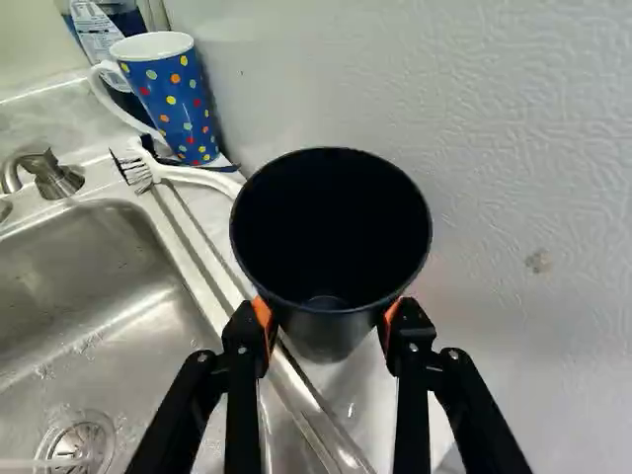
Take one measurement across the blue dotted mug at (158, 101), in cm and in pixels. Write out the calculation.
Actual size ≈ 12.3 cm
Edges: (112, 112), (204, 92)
Apparent size = sqrt((204 - 112)^2 + (112 - 92)^2) = 94 px
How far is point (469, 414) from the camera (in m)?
0.094
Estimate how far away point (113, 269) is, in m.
0.374
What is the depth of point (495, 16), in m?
0.075
